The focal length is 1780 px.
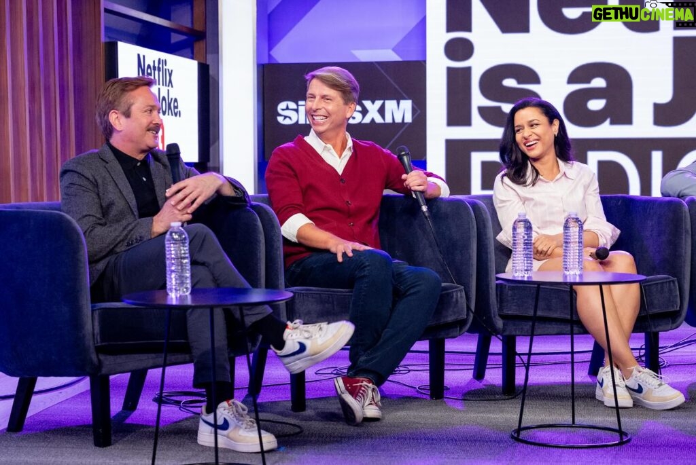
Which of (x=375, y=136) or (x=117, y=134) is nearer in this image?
(x=117, y=134)

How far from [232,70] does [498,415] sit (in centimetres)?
534

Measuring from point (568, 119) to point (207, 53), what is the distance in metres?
2.38

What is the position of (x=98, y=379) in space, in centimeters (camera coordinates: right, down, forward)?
(-73, 43, 519)

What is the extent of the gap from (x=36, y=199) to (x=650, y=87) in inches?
158

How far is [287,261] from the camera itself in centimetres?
660

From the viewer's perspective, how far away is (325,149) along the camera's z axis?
6.81 m

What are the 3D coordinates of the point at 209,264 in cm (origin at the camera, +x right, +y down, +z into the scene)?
(-41, 10, 530)

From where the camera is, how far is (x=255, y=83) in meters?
11.0

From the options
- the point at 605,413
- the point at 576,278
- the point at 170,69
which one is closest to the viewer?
the point at 576,278

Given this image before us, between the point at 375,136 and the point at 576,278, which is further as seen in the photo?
the point at 375,136

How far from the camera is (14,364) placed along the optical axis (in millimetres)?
5289

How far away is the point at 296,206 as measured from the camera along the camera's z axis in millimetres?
6547

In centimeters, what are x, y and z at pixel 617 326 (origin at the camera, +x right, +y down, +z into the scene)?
(94, 33, 623)

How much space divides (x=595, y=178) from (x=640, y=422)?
1.65m

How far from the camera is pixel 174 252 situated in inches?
194

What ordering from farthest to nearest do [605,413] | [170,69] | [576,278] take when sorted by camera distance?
[170,69] → [605,413] → [576,278]

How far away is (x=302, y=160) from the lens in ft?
22.0

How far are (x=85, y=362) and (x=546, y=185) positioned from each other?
103 inches

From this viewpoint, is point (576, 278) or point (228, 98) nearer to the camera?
point (576, 278)

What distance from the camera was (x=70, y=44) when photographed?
8609mm

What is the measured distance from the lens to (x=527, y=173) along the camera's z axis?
718 cm

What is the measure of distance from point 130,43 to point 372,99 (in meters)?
1.50
